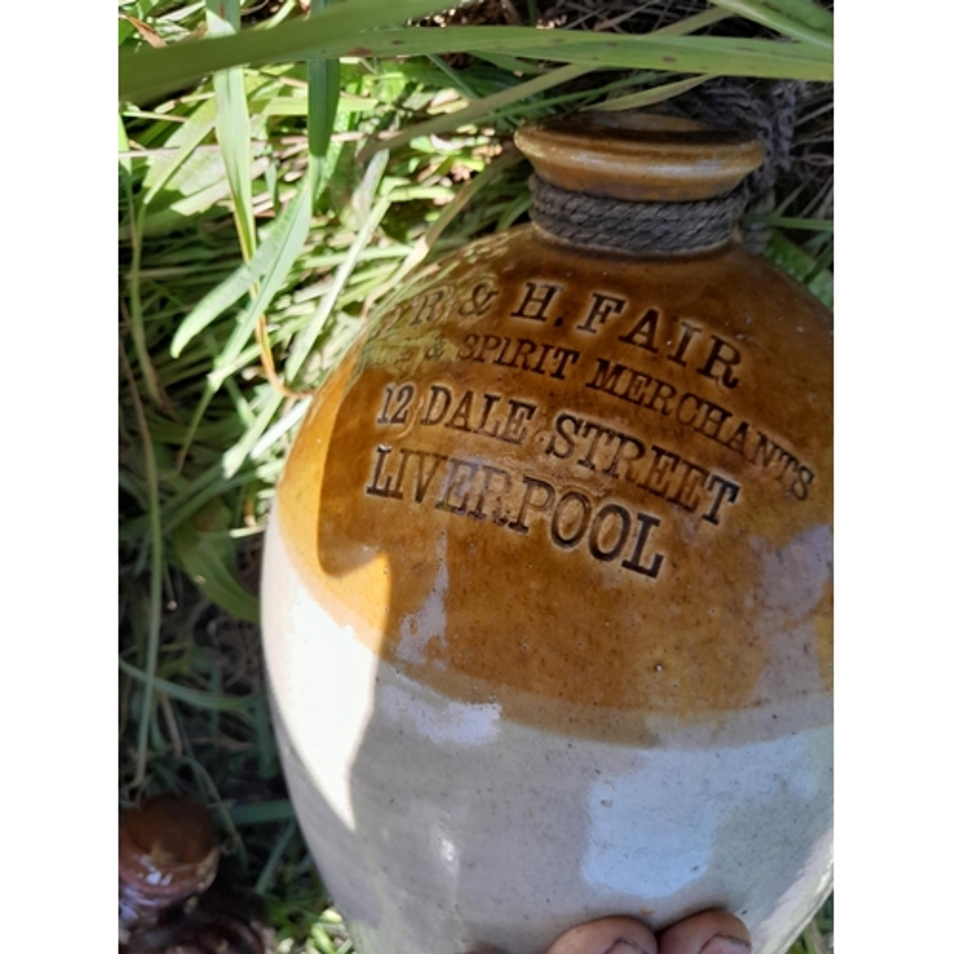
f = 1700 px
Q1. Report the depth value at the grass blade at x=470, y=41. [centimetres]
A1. Looks like 41.1 centimetres.

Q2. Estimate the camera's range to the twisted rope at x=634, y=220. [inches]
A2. It's about 18.3 inches away.

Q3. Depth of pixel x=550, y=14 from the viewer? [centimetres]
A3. About 54.2 centimetres.

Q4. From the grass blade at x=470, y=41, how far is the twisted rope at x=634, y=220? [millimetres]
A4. They're about 79 millimetres apart.

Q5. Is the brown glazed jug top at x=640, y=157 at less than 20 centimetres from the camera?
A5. No

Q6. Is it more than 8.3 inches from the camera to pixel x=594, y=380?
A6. Yes

